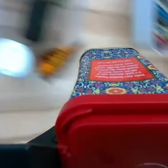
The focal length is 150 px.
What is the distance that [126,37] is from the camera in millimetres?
365

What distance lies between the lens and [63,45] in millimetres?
327

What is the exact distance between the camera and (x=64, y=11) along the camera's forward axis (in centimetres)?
31.3

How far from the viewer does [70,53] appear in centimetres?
33.4

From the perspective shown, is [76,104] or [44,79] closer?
[76,104]

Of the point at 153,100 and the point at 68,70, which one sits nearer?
the point at 153,100

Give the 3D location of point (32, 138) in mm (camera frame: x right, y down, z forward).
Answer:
(-114, 120, 347)

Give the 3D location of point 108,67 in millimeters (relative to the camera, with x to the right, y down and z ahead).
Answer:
(14, -9, 84)

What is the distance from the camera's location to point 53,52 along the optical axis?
32.3 centimetres

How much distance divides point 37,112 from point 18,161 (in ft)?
1.034

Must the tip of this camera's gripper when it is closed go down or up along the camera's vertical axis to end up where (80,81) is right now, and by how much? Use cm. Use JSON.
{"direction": "up", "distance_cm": 2.1}

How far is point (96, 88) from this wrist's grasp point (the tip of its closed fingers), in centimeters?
5.2

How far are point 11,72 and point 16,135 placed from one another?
133 millimetres

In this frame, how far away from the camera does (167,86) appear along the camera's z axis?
59 millimetres

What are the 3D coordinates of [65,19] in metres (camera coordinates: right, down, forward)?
(-0.037, -0.132, 0.317)

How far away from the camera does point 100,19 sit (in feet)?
1.110

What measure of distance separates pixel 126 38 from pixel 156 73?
320 mm

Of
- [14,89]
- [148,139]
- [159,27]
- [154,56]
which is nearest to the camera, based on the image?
[148,139]

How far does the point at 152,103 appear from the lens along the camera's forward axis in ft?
0.159

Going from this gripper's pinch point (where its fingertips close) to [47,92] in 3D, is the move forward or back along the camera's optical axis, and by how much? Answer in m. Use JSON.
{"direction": "forward", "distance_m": 0.230}

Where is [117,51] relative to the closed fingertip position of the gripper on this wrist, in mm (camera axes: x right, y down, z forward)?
(3, -44, 5)

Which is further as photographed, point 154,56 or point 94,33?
point 154,56

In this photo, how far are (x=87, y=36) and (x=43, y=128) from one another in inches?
9.00

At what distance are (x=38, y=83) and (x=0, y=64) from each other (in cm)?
7.7

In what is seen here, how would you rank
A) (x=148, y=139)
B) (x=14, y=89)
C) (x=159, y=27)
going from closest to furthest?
(x=148, y=139)
(x=159, y=27)
(x=14, y=89)

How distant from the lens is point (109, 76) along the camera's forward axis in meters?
0.072

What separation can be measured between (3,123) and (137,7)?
37.1cm
